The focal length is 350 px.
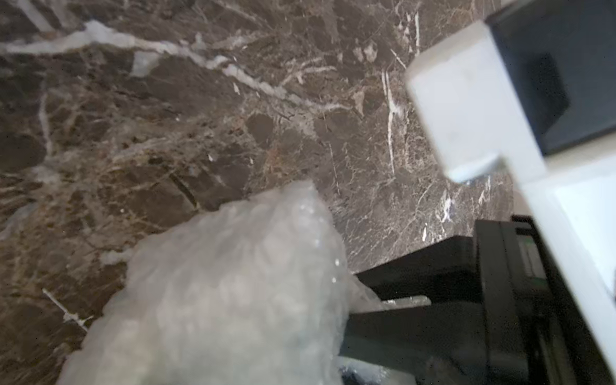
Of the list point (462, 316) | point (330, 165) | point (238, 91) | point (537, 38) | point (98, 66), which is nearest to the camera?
point (537, 38)

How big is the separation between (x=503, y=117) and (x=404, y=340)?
6.5 cm

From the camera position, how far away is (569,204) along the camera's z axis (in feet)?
0.254

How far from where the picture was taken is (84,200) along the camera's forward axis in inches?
4.84

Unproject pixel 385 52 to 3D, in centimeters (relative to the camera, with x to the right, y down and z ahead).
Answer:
(5.7, -9.6, 25.3)

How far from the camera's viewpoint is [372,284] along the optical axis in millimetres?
143

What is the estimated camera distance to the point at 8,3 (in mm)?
107

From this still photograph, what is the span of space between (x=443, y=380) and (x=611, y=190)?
58mm

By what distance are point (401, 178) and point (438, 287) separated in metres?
0.149

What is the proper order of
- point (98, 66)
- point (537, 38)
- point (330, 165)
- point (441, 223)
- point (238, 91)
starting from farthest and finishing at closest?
point (441, 223), point (330, 165), point (238, 91), point (98, 66), point (537, 38)

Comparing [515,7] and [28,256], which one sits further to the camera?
[28,256]

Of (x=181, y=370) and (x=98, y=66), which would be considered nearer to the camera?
(x=181, y=370)

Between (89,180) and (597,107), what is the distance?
145 mm

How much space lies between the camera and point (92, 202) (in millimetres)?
125

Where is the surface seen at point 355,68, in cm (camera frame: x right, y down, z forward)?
(3.2, -7.6, 22.9)

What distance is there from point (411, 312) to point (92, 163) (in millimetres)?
117

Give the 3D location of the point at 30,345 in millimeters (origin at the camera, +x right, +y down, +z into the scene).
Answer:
(-88, 45, 114)

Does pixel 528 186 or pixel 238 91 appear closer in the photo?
pixel 528 186

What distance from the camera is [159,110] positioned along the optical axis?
14.0 centimetres

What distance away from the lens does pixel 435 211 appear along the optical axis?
1.028 ft

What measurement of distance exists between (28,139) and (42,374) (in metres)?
0.071

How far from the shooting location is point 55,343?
119 mm

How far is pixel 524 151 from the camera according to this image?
0.247ft
